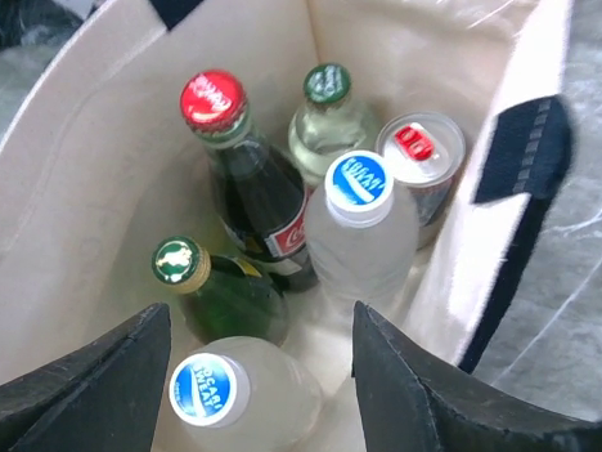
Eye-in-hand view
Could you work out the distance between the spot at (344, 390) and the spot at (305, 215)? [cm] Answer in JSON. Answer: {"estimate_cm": 16.4}
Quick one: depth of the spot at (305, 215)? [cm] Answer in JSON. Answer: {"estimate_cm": 28.6}
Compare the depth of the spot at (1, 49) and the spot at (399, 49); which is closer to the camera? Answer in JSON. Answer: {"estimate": "spot at (399, 49)"}
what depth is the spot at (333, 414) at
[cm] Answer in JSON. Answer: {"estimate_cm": 36.4}
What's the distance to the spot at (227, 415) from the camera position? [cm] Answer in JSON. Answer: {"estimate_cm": 20.1}
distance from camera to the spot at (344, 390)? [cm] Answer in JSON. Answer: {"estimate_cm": 38.1}
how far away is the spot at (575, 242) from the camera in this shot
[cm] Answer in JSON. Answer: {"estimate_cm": 41.1}
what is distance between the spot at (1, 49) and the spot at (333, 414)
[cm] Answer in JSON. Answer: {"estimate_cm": 54.0}
